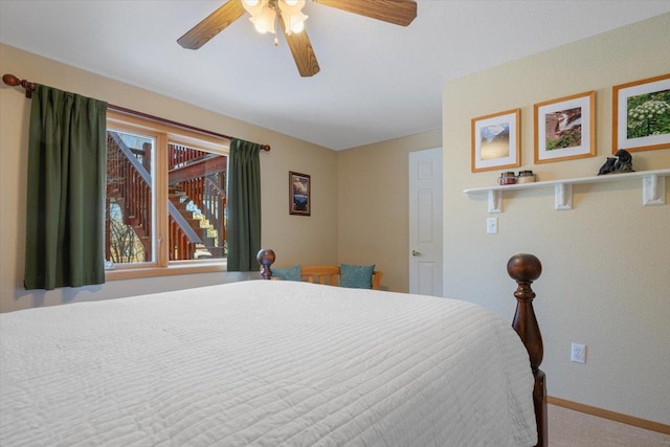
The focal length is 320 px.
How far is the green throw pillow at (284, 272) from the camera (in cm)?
348.4
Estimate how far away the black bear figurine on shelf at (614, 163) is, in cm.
187.5
